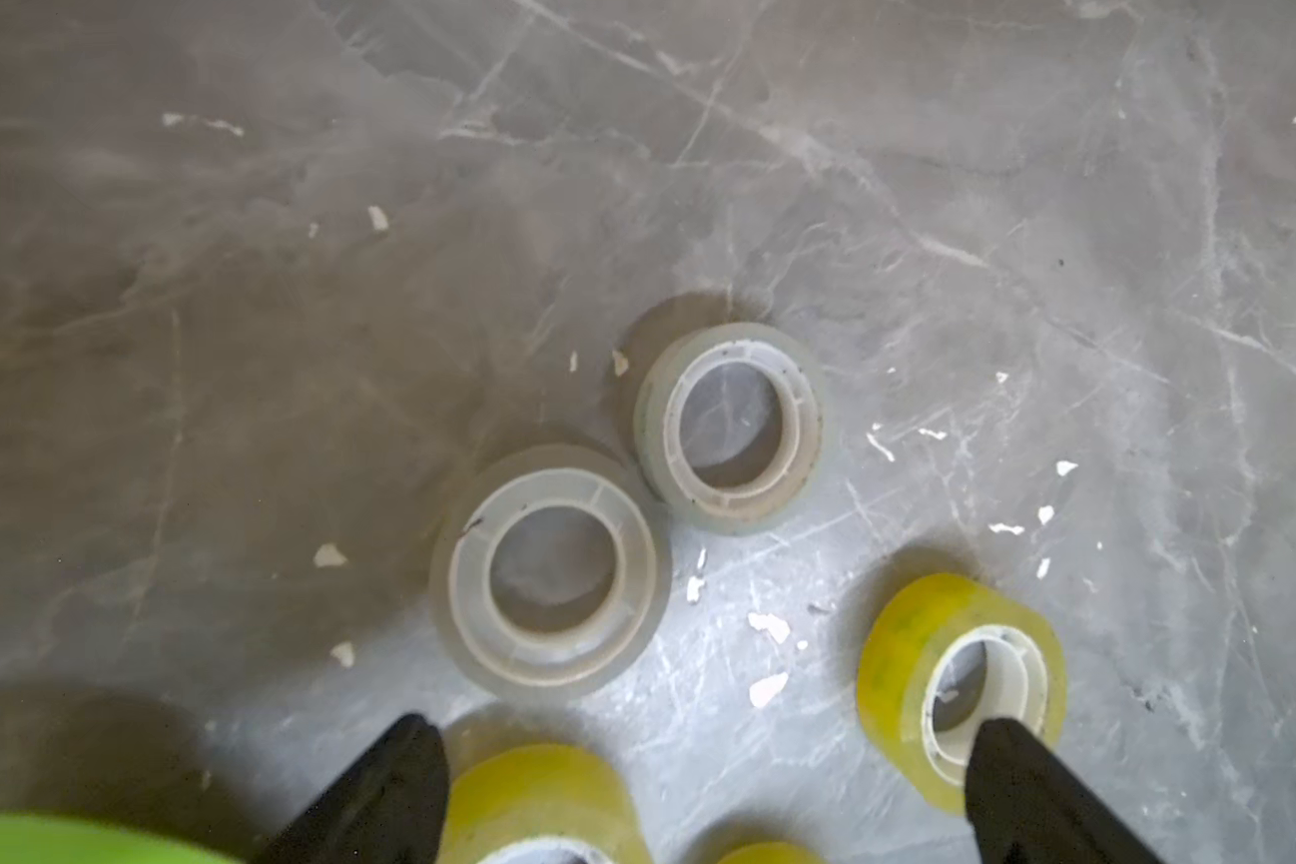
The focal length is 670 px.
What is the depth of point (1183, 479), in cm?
19.3
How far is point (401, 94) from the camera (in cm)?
12.7
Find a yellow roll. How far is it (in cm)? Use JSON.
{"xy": [942, 616], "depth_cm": 15.4}
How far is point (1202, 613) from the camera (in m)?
0.197
